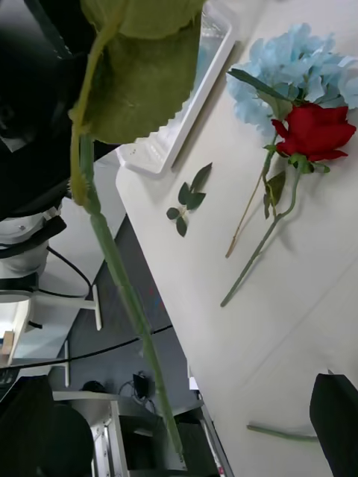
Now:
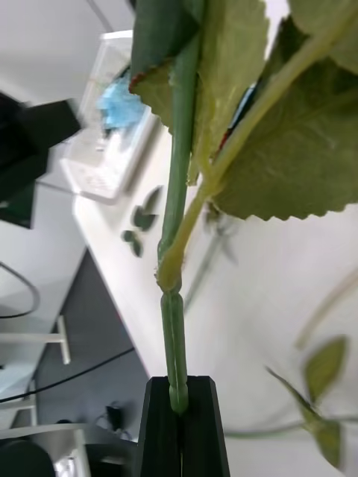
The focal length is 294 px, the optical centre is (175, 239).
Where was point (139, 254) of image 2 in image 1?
[183, 233]
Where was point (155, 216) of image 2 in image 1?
[202, 195]
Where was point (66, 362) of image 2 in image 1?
[97, 328]
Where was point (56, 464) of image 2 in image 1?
[91, 429]
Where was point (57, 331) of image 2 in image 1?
[89, 298]
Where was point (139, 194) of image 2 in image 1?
[189, 172]
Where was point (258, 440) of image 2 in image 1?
[304, 443]
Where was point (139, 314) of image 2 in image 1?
[180, 294]
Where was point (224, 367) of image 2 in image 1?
[270, 361]
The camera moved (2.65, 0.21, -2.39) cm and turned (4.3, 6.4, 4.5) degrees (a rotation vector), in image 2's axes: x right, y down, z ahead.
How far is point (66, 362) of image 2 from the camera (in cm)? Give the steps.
Same point in image 1: (97, 328)
Lens distortion: small
Without the rotation = (97, 328) rotated by (-4.3, -6.4, -4.5) degrees = (67, 364)
Parallax in y = 364 − 362 = 2 px, too small to triangulate
Depth ≈ 289.7 cm
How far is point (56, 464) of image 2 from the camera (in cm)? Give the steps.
Same point in image 1: (91, 429)
Lens distortion: too large to triangulate
Depth ≈ 50.9 cm
